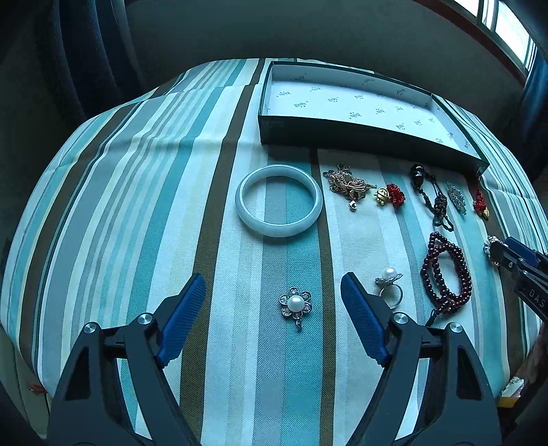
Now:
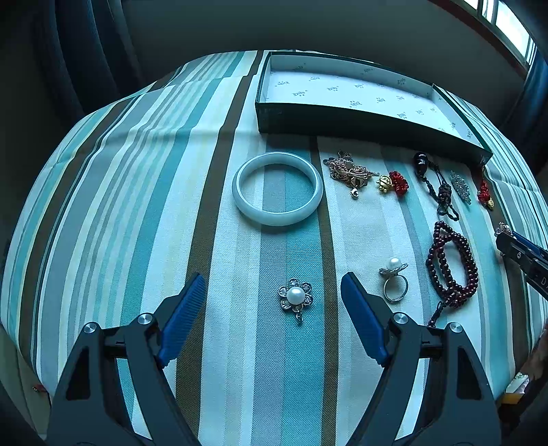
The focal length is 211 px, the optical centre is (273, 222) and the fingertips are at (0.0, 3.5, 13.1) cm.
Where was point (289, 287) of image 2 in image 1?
[290, 296]
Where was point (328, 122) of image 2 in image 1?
[328, 135]
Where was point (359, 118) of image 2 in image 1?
[358, 131]
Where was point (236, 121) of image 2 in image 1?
[239, 132]
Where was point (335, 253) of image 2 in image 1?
[334, 264]
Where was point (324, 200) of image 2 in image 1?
[323, 212]
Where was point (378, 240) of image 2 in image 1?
[374, 251]
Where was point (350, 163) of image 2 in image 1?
[349, 176]
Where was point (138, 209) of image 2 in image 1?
[143, 217]
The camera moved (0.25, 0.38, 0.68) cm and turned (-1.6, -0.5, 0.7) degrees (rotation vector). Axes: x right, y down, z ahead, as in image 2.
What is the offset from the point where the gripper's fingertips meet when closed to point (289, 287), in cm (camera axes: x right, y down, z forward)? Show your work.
Same point in image 1: (290, 296)
Lens distortion: small
Corrected for the turn = (290, 296) rotated by (1.6, 0.5, -0.7) degrees = (293, 289)
Parallax in x = 293 − 289 = 4 px, too small to triangulate
Estimated depth ≈ 12.2 cm
Right of the camera = (x − centre x) × depth ÷ focal length = (289 − 273) × 12.2 ÷ 211 = 0.9 cm
Down from the camera = (y − centre y) × depth ÷ focal length = (287 − 222) × 12.2 ÷ 211 = 3.8 cm
From the fingertips = (right, down, depth) − fingertips = (0.9, 3.8, 12.2) − (0.0, 3.5, 13.1) = (0.9, 0.3, -0.9) cm
Between the fingers? yes
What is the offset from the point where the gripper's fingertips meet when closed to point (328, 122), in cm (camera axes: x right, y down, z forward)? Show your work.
Same point in image 1: (328, 135)
Lens distortion: too large to triangulate
Estimated depth ≈ 18.1 cm
Right of the camera ≈ 5.3 cm
Down from the camera ≈ -9.5 cm
From the fingertips = (right, down, depth) − fingertips = (5.3, -9.5, 18.1) − (0.0, 3.5, 13.1) = (5.3, -13.0, 5.0) cm
Between the fingers? no
